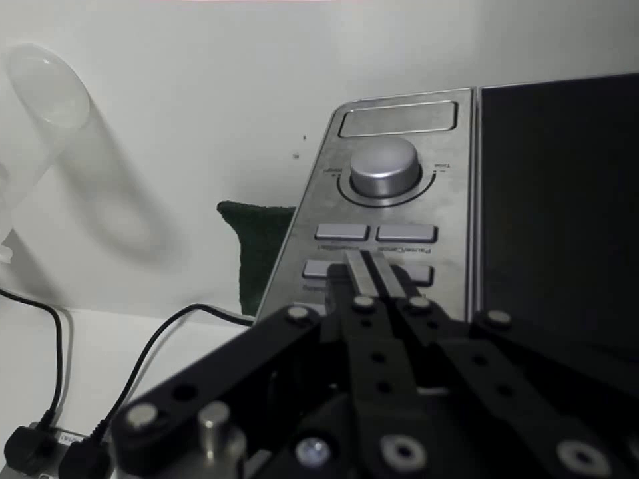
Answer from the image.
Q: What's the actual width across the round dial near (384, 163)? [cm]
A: ~3.1 centimetres.
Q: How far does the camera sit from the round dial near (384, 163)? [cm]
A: ~20.6 centimetres.
